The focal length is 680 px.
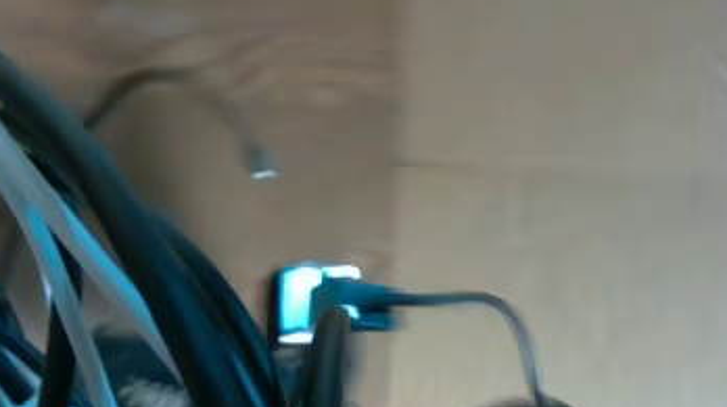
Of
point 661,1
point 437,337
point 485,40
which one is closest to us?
point 661,1

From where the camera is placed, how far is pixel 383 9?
846 mm

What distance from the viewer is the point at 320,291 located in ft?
1.024

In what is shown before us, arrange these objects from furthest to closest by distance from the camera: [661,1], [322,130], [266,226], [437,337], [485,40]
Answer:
[437,337] → [485,40] → [661,1] → [322,130] → [266,226]

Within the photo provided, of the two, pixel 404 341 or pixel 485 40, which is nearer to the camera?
pixel 485 40

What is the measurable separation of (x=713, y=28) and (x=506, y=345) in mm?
438

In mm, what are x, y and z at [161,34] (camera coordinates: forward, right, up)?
(450, -138, 115)

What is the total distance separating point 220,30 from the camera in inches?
20.31

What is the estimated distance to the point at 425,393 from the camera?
36.88 inches

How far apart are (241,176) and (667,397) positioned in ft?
1.962

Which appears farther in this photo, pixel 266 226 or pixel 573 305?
pixel 573 305

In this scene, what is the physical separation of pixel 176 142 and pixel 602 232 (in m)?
0.565

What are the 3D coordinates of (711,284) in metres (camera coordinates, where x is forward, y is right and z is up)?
(0.811, 0.390, -0.093)

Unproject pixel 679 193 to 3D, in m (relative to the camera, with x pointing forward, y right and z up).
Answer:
(0.809, 0.355, 0.011)

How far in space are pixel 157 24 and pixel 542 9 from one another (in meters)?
0.536

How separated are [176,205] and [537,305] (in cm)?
55.4

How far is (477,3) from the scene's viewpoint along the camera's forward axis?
2.827 feet

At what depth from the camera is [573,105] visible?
2.748ft

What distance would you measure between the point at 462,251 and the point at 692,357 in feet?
0.948

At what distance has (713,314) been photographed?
81.4 centimetres

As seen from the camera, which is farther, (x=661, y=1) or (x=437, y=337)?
(x=437, y=337)

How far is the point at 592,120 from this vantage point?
32.76 inches

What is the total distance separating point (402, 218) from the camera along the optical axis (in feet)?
3.051
